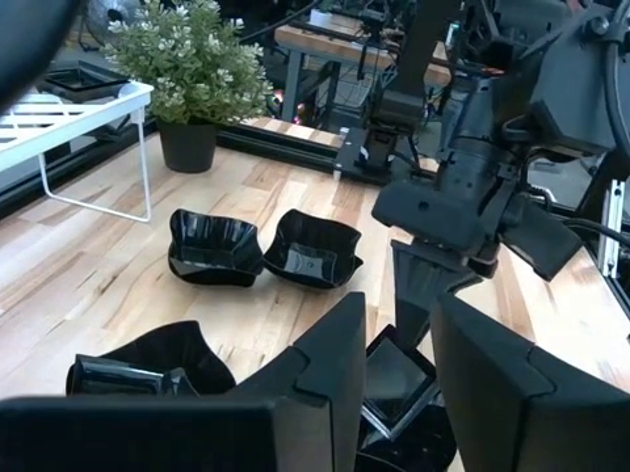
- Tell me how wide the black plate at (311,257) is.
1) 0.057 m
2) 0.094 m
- 2
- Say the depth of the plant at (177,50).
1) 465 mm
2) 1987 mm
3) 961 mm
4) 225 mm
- 1
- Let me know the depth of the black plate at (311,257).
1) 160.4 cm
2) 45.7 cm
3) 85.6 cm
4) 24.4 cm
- 2
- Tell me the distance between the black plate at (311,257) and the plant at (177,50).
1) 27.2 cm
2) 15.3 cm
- 1
